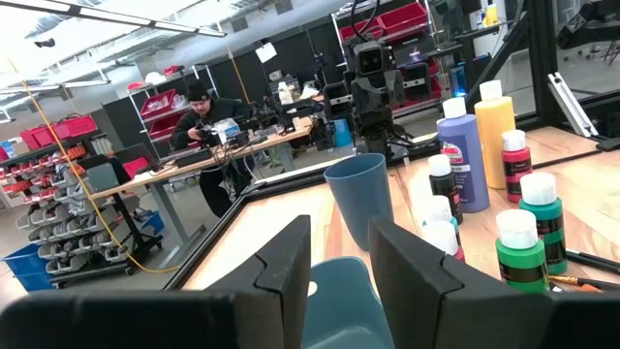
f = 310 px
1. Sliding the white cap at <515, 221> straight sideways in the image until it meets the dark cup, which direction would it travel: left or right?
Left
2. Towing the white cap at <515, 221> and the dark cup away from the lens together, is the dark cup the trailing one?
No
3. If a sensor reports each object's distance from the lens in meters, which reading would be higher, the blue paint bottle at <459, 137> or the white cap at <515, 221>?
The blue paint bottle
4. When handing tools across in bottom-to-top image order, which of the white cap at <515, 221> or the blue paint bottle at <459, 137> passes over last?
The blue paint bottle
